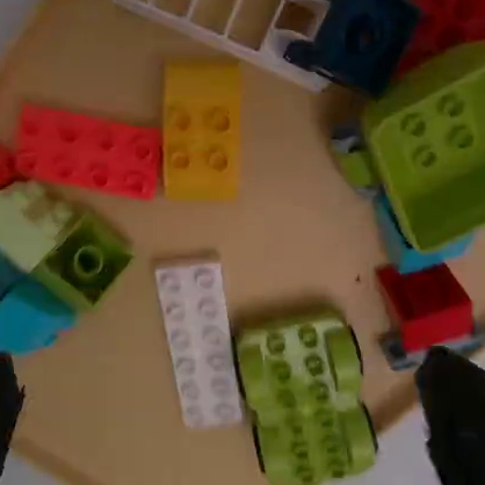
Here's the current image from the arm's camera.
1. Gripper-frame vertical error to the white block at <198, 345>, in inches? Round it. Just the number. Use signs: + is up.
-4
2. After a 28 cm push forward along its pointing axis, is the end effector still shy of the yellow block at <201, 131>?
No.
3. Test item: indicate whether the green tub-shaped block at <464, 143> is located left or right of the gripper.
right
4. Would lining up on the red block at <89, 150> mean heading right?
No.
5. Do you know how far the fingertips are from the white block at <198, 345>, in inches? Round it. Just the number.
6
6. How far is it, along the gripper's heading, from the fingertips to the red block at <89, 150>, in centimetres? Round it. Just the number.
12
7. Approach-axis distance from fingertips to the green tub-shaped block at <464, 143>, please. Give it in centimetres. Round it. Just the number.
10
